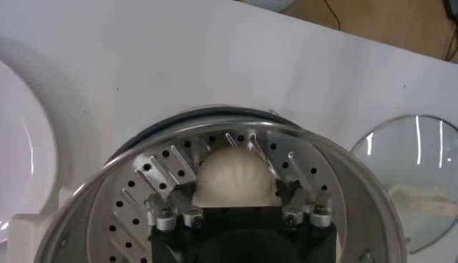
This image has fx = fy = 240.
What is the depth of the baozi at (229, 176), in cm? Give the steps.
Physical size ≈ 7.9 cm
Edge pixels: (196, 177), (273, 176)
Size in the image = √((273 − 196)² + (177 − 176)²) = 77 px
Depth = focal length × physical size / size in the image = 240 × 7.9 / 77 = 24.6 cm
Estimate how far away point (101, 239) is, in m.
0.24
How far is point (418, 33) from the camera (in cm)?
106.5
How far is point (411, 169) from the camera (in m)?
0.43
